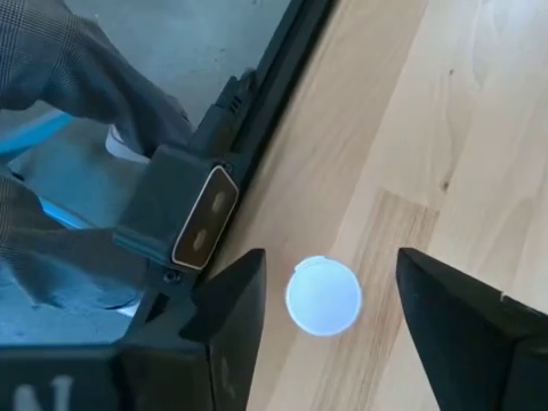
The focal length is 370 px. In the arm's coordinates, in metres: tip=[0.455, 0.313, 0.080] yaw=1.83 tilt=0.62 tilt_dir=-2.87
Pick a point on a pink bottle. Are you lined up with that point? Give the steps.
Pink bottle: pixel (323, 296)
Spot straight below the gripper: (330, 274)
Offset right in the image ~ -0.003 m
Offset up in the image ~ -0.007 m
Image right, in the arm's axes = (cos(yaw), sin(yaw)) = (cos(1.83), sin(1.83)) = (-0.256, 0.967)
Image up, in the arm's axes = (-sin(yaw), cos(yaw)) = (-0.967, -0.256)
Move = offset right * image right + offset up * image up = -0.003 * (-0.256, 0.967) + (-0.007) * (-0.967, -0.256) = (0.008, -0.001) m
New position = tip + move = (0.455, 0.313) + (0.008, -0.001) = (0.463, 0.312) m
Length of the move = sqrt(0.008**2 + (-0.001)**2) = 0.008 m
Lined up (within 0.02 m)? 0.008 < 0.02, so yes
